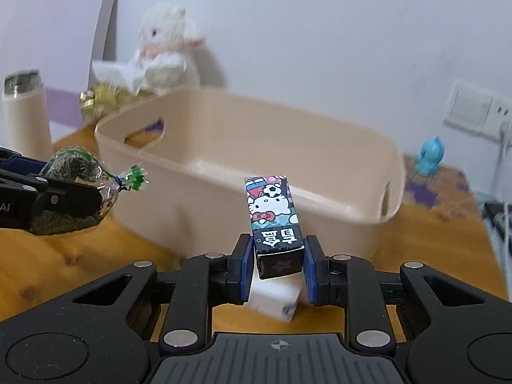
Input: is the small cartoon-printed box at [277, 235] over 4 centimeters wide
Output: no
Input: What's the camera's distance to the small cartoon-printed box at [277, 235]? (Unit: cm) Round it.
Output: Maybe 14 centimeters.
